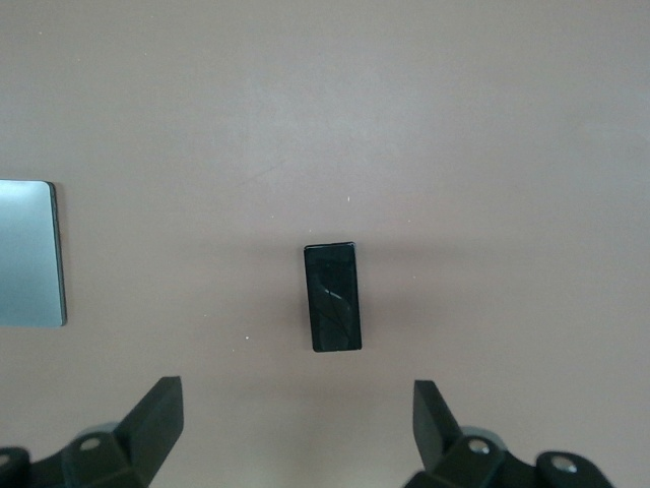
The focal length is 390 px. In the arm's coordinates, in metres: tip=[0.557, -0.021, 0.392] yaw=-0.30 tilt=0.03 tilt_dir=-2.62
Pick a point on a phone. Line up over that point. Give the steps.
Phone: pixel (330, 263)
Spot straight below the gripper: (323, 250)
Error right in the picture ≈ 0.011 m
Error up in the picture ≈ -0.019 m
Picture right, in the arm's axes = (cos(yaw), sin(yaw)) = (cos(-0.30), sin(-0.30)) = (0.955, -0.296)
Picture up, in the arm's axes = (-sin(yaw), cos(yaw)) = (0.296, 0.955)
Move = error right × picture right + error up × picture up = 0.011 × (0.955, -0.296) + (-0.019) × (0.296, 0.955) = (0.005, -0.021) m
Goal = tip + move = (0.557, -0.021) + (0.005, -0.021) = (0.562, -0.042) m
Distance to move = √(0.005² + (-0.021)²) = 0.022 m
Lined up already (within 0.02 m)? 0.022 ≥ 0.02, so no
